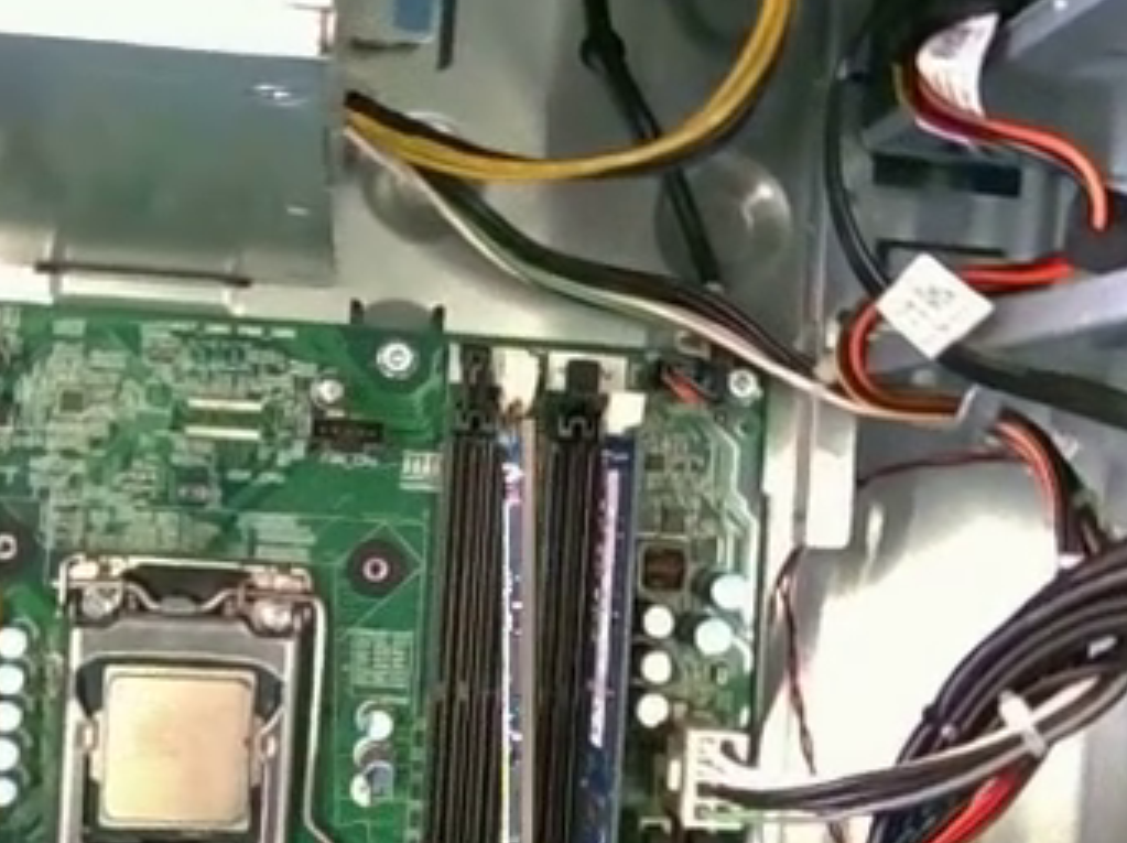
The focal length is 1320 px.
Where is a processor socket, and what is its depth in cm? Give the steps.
Position in the image: (193, 712)
Edges: (69, 734), (317, 737)
Apparent span = √((317 - 69)² + (737 - 734)²) = 248 px
True span ≈ 4.9 cm
Distance from the camera = focal length · true span / apparent span = 1320 · 4.9 / 248 = 26.1 cm
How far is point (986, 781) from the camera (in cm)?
22.5
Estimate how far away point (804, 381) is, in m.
0.265
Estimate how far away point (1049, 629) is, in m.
0.226
